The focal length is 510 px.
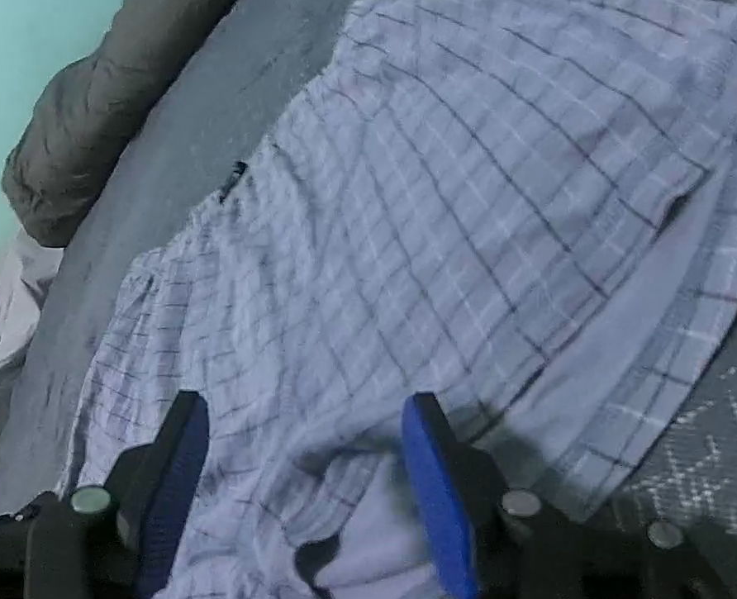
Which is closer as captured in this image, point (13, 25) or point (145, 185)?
point (145, 185)

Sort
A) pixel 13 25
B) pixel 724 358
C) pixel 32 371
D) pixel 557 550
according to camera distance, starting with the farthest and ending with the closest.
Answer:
pixel 13 25 > pixel 32 371 > pixel 724 358 > pixel 557 550

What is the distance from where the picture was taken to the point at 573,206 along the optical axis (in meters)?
0.124

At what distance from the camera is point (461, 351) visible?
0.450ft

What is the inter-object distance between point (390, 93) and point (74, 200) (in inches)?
41.55

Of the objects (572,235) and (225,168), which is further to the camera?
(225,168)

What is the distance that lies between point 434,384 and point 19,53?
4.746 ft

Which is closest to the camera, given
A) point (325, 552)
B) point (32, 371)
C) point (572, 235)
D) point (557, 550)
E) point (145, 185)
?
point (557, 550)

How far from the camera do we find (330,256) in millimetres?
194

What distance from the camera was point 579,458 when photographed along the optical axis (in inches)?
4.11

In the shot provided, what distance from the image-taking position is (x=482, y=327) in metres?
0.134

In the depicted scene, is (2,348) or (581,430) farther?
(2,348)

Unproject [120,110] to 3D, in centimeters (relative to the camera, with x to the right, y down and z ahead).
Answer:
(-46.2, -35.8, 82.9)

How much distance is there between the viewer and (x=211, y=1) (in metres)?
0.691

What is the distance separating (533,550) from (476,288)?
0.264ft

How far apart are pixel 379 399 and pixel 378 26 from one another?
0.178 meters

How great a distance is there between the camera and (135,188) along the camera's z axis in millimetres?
664

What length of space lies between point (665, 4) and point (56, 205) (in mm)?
1209

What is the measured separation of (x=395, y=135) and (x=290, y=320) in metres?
0.083

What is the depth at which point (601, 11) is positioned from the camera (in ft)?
0.435

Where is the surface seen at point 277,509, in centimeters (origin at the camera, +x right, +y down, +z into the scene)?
(-2.9, 7.1, 15.9)

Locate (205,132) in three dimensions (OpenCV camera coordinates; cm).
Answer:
(-16.1, -16.7, 47.0)

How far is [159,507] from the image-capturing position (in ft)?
0.264
